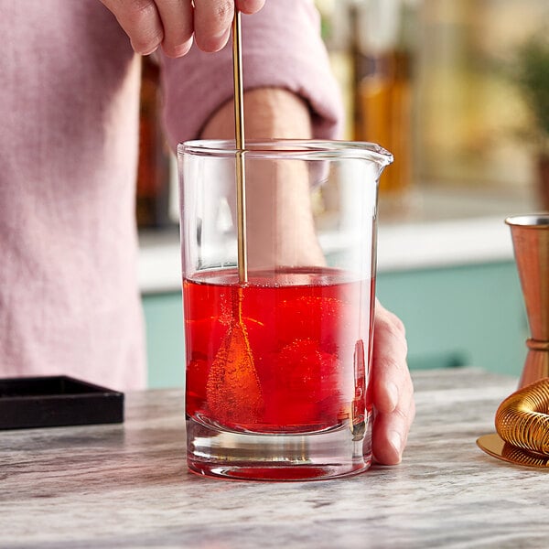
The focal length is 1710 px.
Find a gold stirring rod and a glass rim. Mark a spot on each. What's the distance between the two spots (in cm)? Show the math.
Gold stirring rod: pixel (241, 145), depth ≈ 79.8 cm
Glass rim: pixel (289, 148), depth ≈ 81.1 cm
Offset in the image plane ≈ 2.3 cm
Depth offset = 81.1 - 79.8 = 1.3 cm
Straight-line distance = √(offset in the image plane² + depth offset²) = √(2.3² + 1.3²) = 2.6 cm
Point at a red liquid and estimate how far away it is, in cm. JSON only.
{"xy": [276, 349], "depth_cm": 77.9}
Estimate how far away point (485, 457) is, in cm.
82.5
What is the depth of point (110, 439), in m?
0.86
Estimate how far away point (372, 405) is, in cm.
82.5
